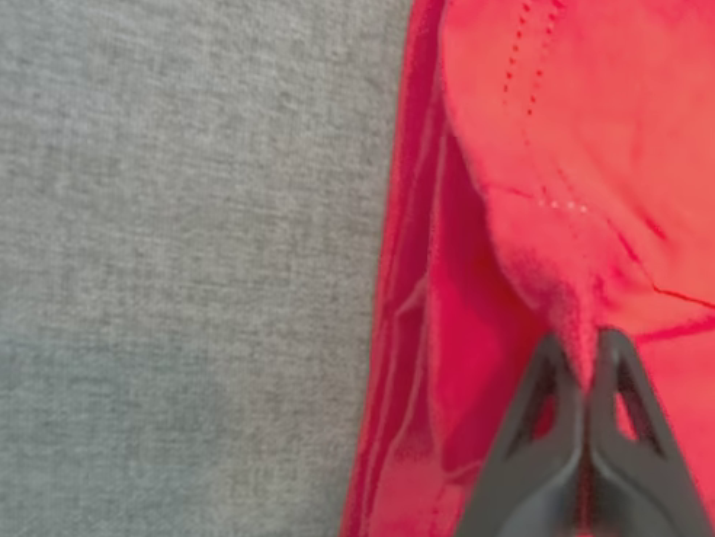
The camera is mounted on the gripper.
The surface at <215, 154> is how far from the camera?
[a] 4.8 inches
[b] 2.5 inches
[a] 4.8 inches
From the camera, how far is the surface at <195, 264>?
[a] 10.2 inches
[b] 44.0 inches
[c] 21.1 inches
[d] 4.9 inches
[d] 4.9 inches
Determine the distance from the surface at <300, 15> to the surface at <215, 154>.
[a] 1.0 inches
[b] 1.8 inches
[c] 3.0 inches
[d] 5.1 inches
[a] 1.0 inches
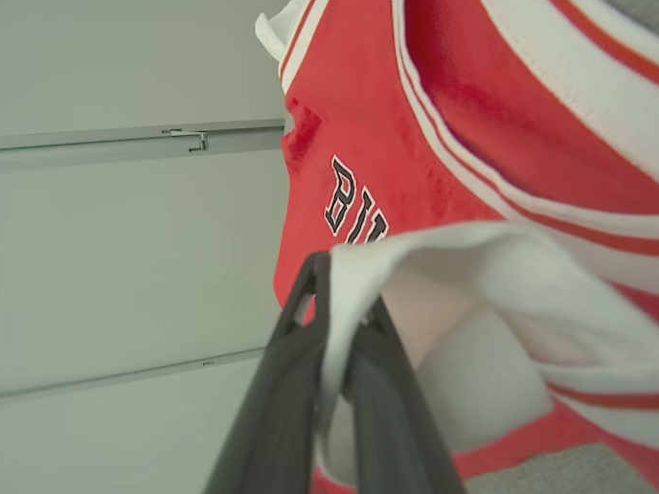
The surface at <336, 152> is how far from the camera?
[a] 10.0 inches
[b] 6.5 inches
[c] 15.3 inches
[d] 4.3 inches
[a] 10.0 inches
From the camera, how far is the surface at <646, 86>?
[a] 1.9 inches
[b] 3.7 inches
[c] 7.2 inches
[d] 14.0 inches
[b] 3.7 inches
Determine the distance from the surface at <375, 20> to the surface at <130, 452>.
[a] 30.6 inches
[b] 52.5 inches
[b] 52.5 inches
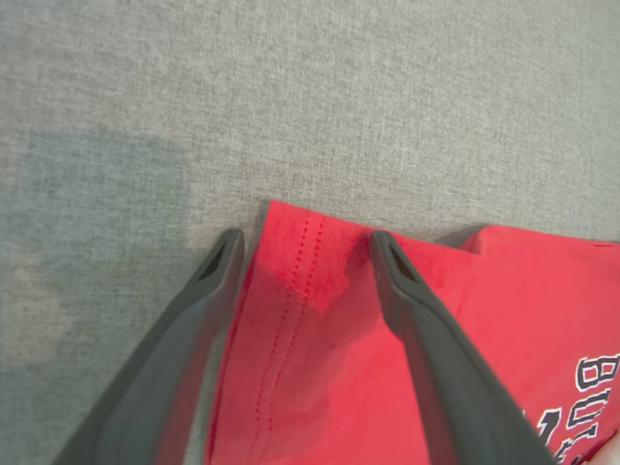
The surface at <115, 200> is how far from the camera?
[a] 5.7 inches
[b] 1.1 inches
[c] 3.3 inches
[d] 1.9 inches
[c] 3.3 inches
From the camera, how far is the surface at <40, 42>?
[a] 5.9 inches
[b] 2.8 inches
[b] 2.8 inches
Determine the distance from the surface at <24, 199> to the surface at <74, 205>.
0.4 inches.
